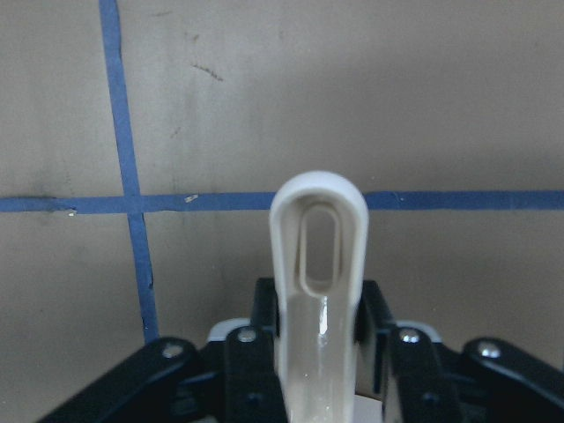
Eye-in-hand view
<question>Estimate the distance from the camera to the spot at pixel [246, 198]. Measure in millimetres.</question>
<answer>approximately 220 mm</answer>
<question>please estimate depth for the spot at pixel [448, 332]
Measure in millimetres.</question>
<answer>approximately 214 mm</answer>
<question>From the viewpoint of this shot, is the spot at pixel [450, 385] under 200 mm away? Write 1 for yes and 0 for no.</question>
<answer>1</answer>
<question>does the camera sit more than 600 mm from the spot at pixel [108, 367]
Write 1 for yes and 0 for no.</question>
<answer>0</answer>
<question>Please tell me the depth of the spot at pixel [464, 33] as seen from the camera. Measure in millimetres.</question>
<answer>approximately 190 mm</answer>
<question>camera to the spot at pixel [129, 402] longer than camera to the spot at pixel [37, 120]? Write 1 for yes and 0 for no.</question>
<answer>0</answer>
